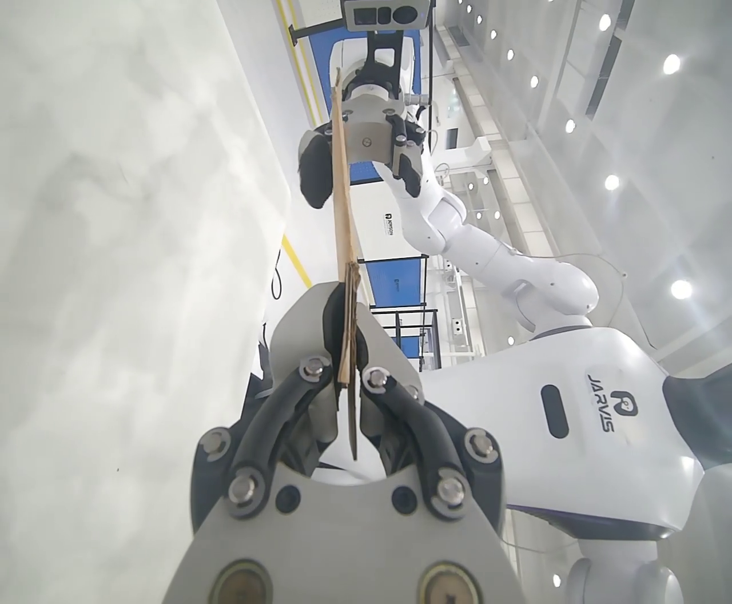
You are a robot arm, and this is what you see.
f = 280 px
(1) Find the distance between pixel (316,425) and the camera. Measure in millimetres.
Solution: 92 millimetres
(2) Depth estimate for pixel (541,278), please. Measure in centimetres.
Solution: 50.4 centimetres
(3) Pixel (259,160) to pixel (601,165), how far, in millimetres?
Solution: 4984 millimetres
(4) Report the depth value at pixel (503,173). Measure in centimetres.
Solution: 513.4 centimetres
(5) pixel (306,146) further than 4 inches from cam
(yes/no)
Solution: Yes
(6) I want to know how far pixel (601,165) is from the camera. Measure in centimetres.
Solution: 349.4 centimetres
